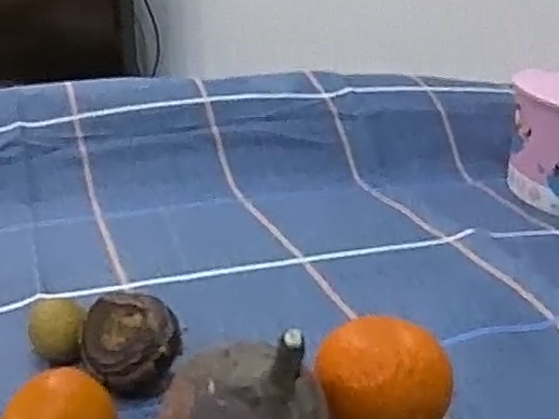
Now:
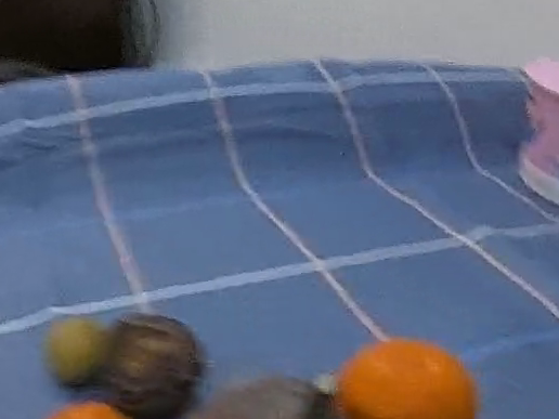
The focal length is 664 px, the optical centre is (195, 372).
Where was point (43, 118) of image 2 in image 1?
[39, 120]
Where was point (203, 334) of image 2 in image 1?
[180, 311]
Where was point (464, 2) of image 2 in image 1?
[461, 27]
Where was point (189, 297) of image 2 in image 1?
[173, 285]
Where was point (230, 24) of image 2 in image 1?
[229, 44]
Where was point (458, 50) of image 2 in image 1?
[455, 75]
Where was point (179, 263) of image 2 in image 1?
[164, 256]
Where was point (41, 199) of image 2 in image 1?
[33, 197]
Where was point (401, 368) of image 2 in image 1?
[375, 340]
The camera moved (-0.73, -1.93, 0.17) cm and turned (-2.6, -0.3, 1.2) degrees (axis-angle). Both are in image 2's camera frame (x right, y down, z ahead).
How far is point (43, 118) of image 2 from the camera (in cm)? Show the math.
In image 1: (39, 120)
Lens distortion: too large to triangulate
Estimated depth ≈ 39.5 cm
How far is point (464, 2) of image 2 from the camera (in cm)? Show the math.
In image 1: (461, 27)
Lens distortion: too large to triangulate
Estimated depth ≈ 97.9 cm
